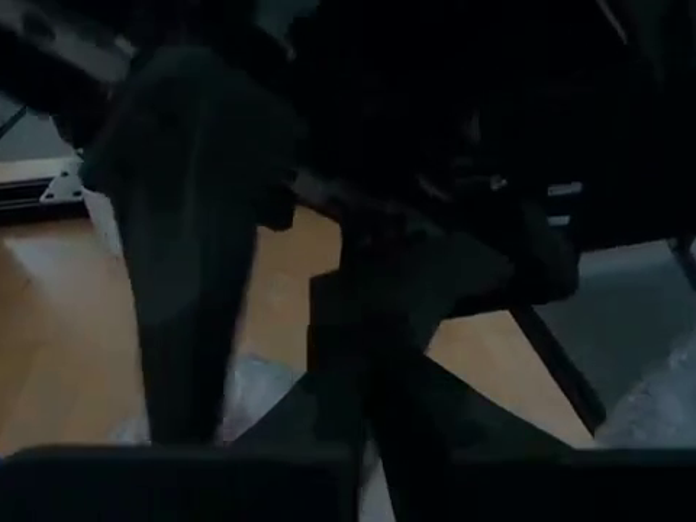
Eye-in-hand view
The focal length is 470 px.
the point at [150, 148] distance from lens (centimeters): 9.4
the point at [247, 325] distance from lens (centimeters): 38.2
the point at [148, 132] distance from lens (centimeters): 9.1
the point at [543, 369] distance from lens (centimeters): 34.7
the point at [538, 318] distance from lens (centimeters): 39.1
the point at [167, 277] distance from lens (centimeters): 9.7
